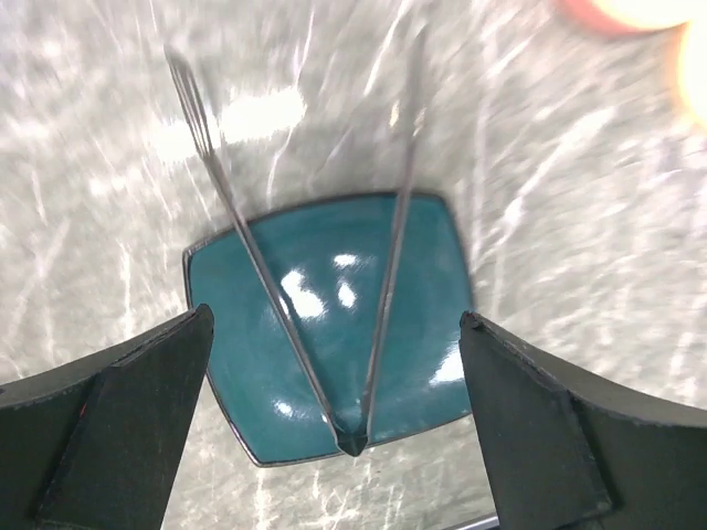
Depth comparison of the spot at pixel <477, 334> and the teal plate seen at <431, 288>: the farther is the teal plate seen at <431, 288>.
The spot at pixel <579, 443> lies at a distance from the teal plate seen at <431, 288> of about 8.8 in.
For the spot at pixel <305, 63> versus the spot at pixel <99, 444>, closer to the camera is the spot at pixel <99, 444>.
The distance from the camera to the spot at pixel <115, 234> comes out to 10.9 in.
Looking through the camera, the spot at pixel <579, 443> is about 2.8 in away.
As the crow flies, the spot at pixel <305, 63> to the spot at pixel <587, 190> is 8.4 in.
